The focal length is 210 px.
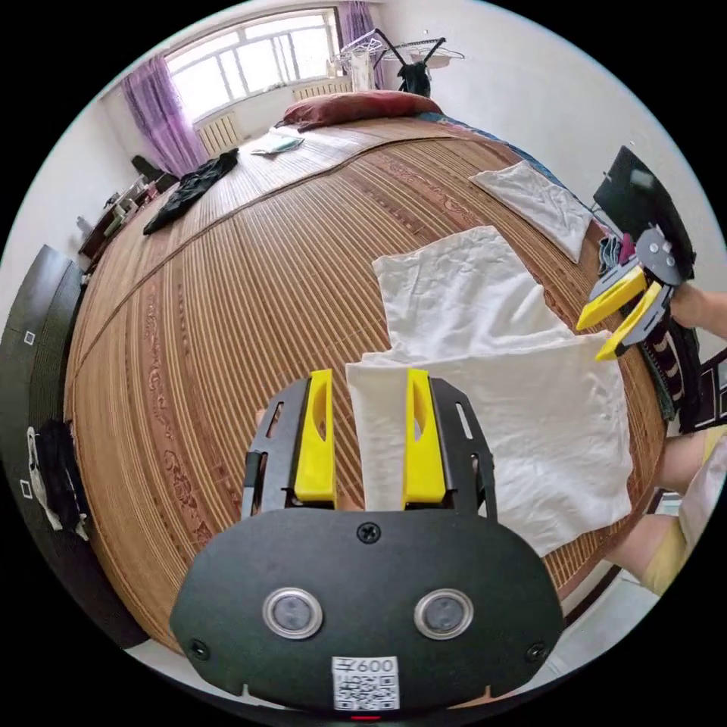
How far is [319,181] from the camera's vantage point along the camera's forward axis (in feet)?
1.309

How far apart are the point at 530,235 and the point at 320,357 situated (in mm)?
477

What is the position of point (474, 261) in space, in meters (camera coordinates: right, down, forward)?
(0.177, -0.178, 0.300)

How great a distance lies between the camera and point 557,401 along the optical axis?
0.232 meters

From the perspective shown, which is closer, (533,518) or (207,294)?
(533,518)

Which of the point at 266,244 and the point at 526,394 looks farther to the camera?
the point at 266,244

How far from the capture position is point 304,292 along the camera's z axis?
31.5 centimetres

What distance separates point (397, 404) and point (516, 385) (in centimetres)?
16.9

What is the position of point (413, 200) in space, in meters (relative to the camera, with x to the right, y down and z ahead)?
(0.094, -0.347, 0.350)

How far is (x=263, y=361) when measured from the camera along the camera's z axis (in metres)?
0.289

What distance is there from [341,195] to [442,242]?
0.255 metres

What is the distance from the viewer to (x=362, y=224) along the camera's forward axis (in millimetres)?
348

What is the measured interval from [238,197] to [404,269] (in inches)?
21.54

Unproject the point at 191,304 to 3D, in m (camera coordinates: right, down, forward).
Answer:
(-0.348, -0.129, 0.324)

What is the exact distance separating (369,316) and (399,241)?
160 mm

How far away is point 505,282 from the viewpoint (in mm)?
283

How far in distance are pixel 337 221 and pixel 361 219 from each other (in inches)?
1.86

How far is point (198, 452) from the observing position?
0.838 ft

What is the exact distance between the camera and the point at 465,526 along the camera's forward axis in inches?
1.82

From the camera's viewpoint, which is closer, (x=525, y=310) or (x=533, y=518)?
(x=533, y=518)

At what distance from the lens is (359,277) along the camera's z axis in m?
0.318
